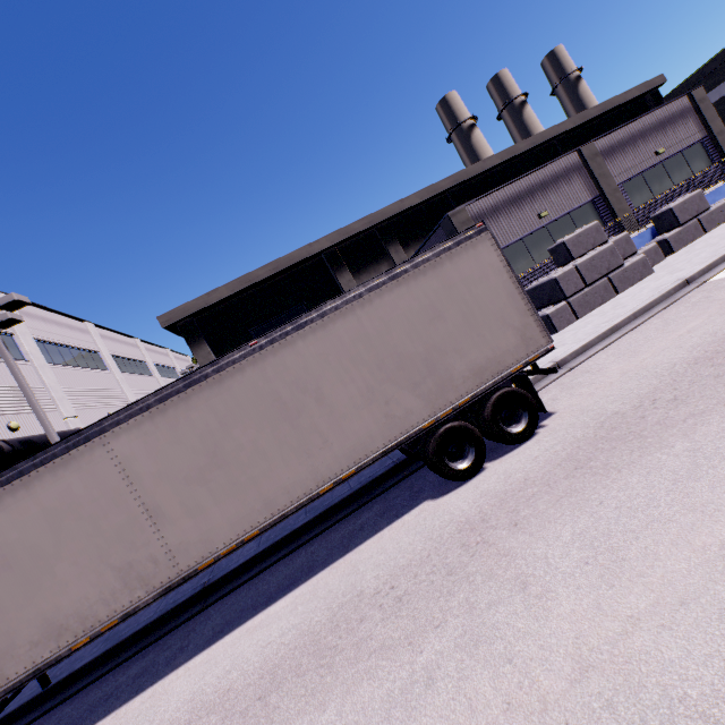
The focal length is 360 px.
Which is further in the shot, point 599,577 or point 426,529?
point 426,529

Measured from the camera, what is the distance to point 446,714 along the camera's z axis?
2.97 metres

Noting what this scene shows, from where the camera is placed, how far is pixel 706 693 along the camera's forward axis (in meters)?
2.26

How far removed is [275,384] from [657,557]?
5198mm

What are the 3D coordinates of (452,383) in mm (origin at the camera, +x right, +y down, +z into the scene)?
(1648, 383, 6633)

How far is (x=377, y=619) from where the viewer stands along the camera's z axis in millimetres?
4457

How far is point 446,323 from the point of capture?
671 centimetres

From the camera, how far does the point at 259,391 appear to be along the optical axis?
239 inches

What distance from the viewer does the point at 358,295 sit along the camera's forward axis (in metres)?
6.47

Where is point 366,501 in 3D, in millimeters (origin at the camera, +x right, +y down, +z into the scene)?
(89, 3110, 8125)

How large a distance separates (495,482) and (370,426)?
89.1 inches

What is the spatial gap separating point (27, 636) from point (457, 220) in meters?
17.9

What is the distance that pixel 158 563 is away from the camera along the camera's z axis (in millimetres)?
5594

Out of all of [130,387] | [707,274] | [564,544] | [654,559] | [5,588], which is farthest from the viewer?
[130,387]

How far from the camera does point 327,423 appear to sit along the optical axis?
620 centimetres

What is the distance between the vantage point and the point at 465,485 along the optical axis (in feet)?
21.3

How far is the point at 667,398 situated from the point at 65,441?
934 cm

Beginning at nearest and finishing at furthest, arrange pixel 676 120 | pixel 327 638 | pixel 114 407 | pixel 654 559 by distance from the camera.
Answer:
pixel 654 559 → pixel 327 638 → pixel 676 120 → pixel 114 407

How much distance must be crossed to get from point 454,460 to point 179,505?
472 centimetres

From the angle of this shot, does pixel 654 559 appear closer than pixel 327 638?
Yes

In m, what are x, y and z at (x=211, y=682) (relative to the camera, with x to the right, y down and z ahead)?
(-2.10, 4.45, 5.04)

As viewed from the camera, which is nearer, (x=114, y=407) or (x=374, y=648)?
(x=374, y=648)

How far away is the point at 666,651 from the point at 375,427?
4.32m
